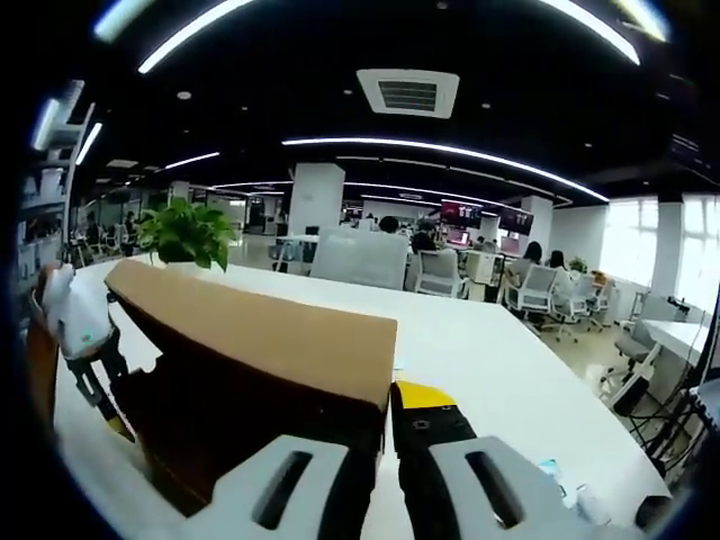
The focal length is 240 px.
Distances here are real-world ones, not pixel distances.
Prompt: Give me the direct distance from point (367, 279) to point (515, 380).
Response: Close to 81.2 cm.

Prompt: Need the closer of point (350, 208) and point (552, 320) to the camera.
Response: Looks like point (552, 320).

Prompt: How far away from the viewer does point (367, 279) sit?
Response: Its depth is about 111.2 cm.

